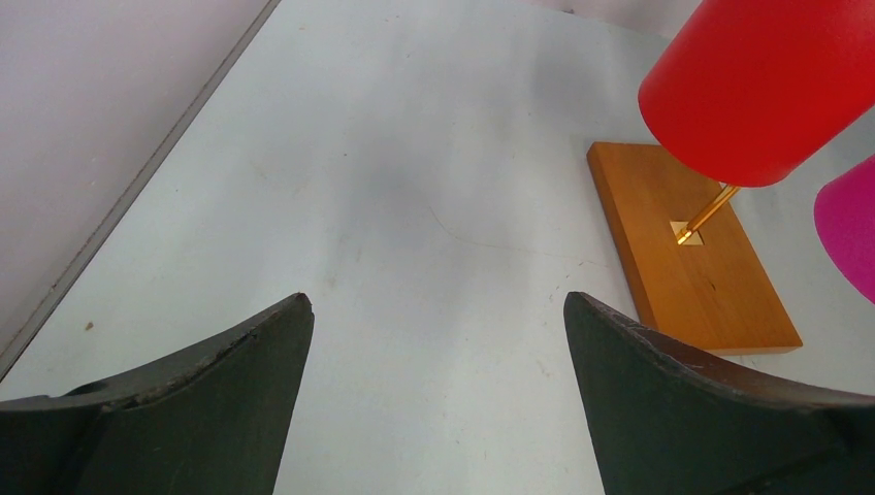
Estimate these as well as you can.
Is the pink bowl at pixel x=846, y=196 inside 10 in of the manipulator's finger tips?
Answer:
yes
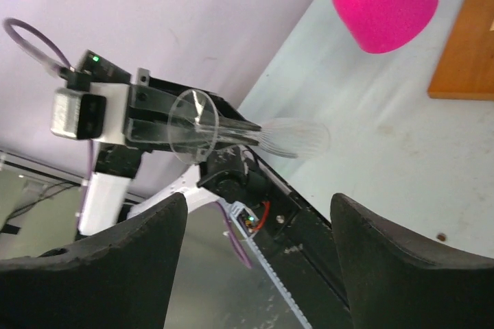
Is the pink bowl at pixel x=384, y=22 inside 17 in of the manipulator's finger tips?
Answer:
yes
